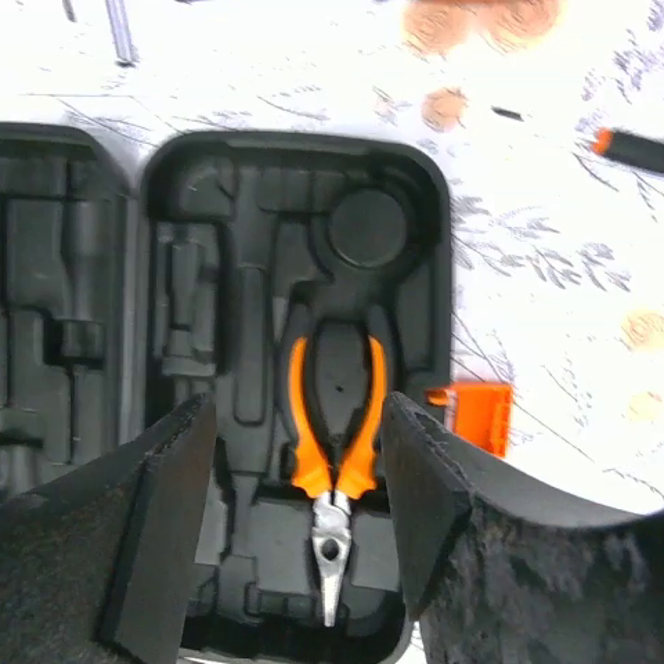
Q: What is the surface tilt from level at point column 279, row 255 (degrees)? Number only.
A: 13
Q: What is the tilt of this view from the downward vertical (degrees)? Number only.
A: 7
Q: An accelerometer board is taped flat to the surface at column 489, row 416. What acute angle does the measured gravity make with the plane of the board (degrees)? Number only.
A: 85
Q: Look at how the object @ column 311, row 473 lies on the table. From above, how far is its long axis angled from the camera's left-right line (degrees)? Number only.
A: 86
